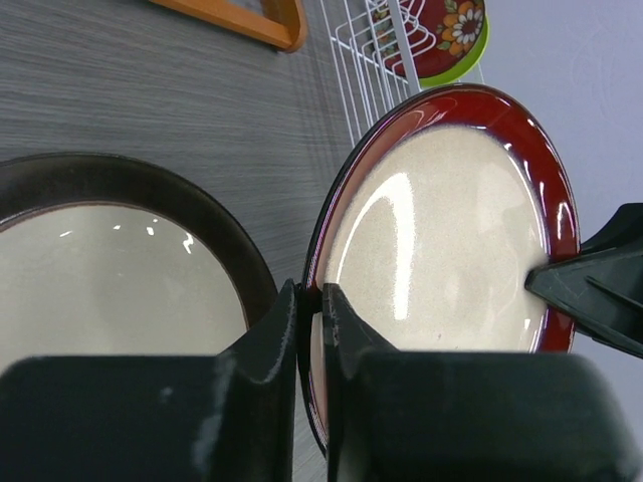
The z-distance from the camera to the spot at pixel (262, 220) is 33.9 cm.
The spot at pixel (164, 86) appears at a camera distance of 28.8 cm.
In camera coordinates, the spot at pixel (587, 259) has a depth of 23.0 cm.
